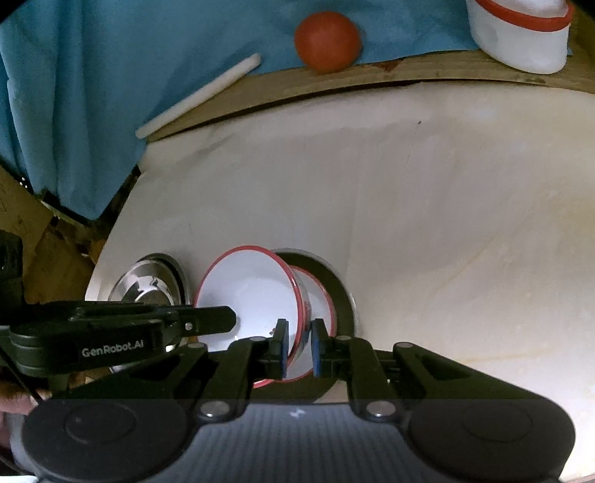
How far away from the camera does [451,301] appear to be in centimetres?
18.8

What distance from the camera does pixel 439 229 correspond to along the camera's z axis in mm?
215

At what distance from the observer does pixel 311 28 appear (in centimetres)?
22.7

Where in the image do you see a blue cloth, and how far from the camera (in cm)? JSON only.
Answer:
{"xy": [104, 70], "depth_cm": 28.5}

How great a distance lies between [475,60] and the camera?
19.8 centimetres

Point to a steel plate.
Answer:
(342, 291)

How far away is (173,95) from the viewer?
0.370 metres

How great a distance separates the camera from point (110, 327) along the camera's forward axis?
0.323 ft

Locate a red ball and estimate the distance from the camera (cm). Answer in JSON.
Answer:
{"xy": [328, 41], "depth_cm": 22.9}

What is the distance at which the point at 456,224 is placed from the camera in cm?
21.0

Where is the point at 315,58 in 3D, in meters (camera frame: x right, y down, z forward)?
(0.020, -0.194, 0.248)

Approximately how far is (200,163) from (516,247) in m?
0.420

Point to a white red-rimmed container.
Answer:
(520, 31)

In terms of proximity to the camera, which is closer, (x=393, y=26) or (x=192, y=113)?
(x=393, y=26)

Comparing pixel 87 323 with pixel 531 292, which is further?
pixel 531 292

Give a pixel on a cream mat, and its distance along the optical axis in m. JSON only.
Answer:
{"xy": [447, 221], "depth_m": 0.214}

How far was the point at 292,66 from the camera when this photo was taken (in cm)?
30.6

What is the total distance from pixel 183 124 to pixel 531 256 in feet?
1.521

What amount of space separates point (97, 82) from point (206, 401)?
0.465 m

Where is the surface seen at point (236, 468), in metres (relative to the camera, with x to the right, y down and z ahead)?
(-0.010, 0.037, 0.034)

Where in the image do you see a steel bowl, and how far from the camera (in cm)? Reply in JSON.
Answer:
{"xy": [150, 282], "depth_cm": 31.8}

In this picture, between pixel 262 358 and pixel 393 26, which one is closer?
pixel 262 358

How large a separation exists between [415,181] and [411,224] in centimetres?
4.6
